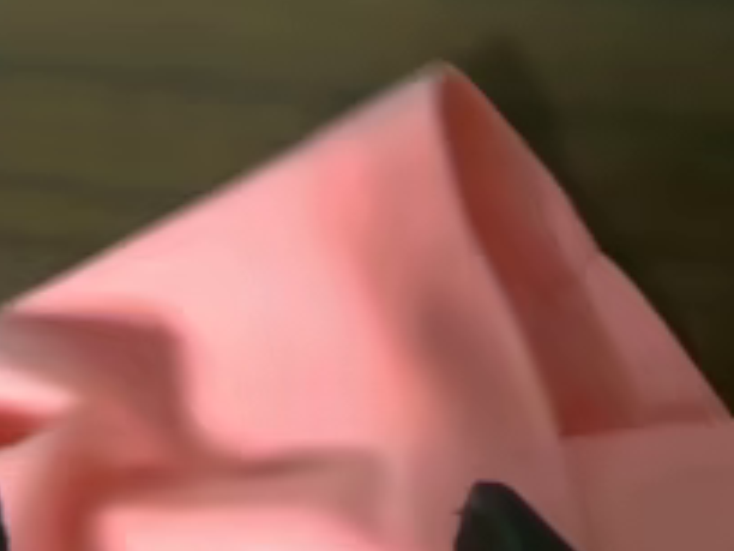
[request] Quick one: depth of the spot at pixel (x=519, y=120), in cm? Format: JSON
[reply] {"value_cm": 16.5}
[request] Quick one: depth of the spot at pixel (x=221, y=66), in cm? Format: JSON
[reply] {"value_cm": 17.9}
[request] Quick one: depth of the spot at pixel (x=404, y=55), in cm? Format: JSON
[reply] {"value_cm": 17.1}
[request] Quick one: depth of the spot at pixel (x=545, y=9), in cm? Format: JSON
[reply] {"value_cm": 16.6}
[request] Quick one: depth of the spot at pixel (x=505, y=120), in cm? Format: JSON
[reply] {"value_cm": 16.4}
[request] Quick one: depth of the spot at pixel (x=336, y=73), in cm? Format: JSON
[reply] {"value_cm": 17.3}
